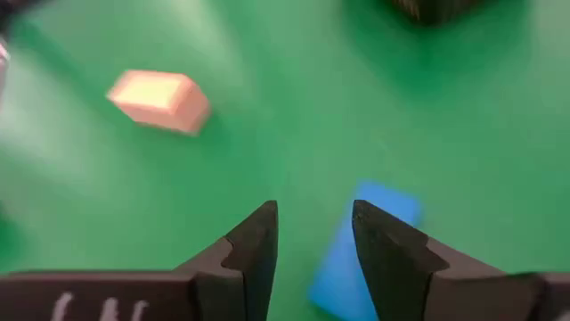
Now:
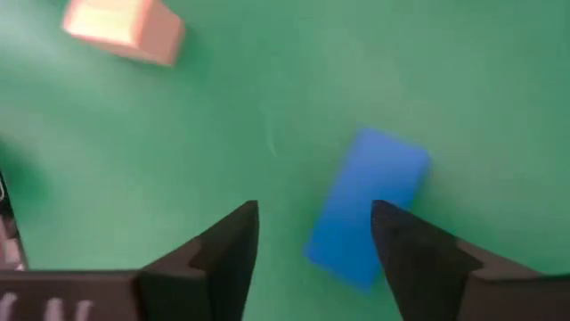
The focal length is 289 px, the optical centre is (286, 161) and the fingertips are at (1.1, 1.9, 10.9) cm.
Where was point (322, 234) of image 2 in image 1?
[323, 279]
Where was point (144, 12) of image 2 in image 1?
[184, 89]
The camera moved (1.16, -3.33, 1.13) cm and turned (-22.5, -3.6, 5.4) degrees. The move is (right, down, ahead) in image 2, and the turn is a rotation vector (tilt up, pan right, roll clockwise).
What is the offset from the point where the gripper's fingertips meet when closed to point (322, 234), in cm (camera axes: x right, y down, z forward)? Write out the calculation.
Same point in image 1: (323, 279)
Lens distortion: small
Without the rotation = (323, 279) rotated by (22.5, 3.6, -5.4) degrees = (344, 156)
Shift in y = 156 - 234 = -78 px
Pixels from centre = 156 - 161 = -5 px
Depth = (focal length × move down - pixels from centre × move ahead) / shift = (289 × (-3.33) - (-5) × 1.13) / (-78) = (-962.37 - (-5.65)) / (-78) = -956.72 / (-78) = 12.3 cm
Right of the camera = (x - centre x) × depth / focal length = (322 - 286) × 12.3 / 289 = 1.5 cm
Down from the camera = (y - centre y) × depth / focal length = (234 - 161) × 12.3 / 289 = 3.1 cm
From the fingertips = (right, down, depth) - fingertips = (1.5, 3.1, 12.3) - (1.1, 1.9, 10.9) = (0.4, 1.2, 1.4) cm
Between the fingers? maybe
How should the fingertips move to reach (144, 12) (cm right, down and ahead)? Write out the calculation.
Same point in image 1: (184, 89)
Lens distortion: small
Without the rotation = (184, 89) rotated by (22.5, 3.6, -5.4) degrees = (173, -37)
Shift in y = -37 - 12 = -49 px
Pixels from centre = -37 - 161 = -198 px
Depth = (focal length × move down - pixels from centre × move ahead) / shift = (289 × (-3.33) - (-198) × 1.13) / (-49) = (-962.37 - (-223.74)) / (-49) = -738.63 / (-49) = 15.1 cm
Right of the camera = (x - centre x) × depth / focal length = (144 - 286) × 15.1 / 289 = -7.4 cm
Down from the camera = (y - centre y) × depth / focal length = (12 - 161) × 15.1 / 289 = -7.8 cm
From the fingertips = (right, down, depth) - fingertips = (-7.4, -7.8, 15.1) - (1.1, 1.9, 10.9) = (-8.5, -9.7, 4.2) cm
Between the fingers? no
